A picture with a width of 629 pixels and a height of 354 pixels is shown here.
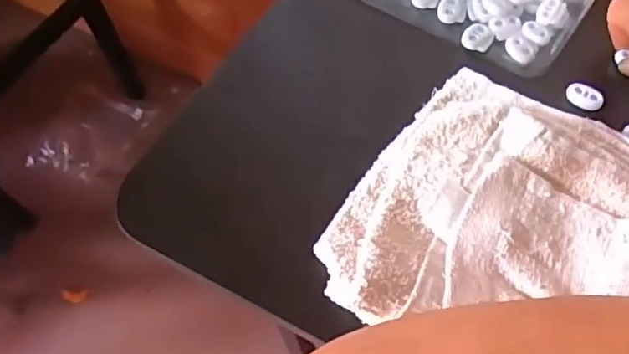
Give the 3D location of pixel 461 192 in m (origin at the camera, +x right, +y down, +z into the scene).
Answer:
(0.076, 0.008, 0.278)

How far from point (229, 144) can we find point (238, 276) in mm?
95

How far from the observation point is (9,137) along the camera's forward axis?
120.0 cm

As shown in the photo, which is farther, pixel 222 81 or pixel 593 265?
pixel 222 81

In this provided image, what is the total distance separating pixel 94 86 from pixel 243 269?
1.08m

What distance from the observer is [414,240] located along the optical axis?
27.6 cm

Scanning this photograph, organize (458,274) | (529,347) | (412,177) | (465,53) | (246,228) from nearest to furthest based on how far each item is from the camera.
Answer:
(529,347), (458,274), (412,177), (465,53), (246,228)

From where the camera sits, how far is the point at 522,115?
0.30m

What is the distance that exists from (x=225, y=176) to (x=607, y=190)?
0.24m

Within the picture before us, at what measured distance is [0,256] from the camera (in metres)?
1.02

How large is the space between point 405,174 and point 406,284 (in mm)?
63

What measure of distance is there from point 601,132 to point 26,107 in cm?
118.9

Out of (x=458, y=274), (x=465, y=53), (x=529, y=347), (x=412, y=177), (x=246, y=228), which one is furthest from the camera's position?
(x=246, y=228)

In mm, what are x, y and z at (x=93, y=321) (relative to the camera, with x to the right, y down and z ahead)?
(-418, 277, 1139)

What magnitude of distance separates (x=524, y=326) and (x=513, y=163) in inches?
4.31

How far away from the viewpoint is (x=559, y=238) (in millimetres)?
270

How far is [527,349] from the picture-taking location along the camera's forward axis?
0.19 m

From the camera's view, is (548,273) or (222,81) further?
(222,81)

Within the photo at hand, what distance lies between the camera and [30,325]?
109.6cm

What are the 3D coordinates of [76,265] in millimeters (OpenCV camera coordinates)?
(-436, 164, 1103)

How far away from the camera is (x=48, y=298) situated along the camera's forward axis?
1098mm

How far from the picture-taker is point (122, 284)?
1142 mm

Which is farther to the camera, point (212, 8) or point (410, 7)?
point (212, 8)
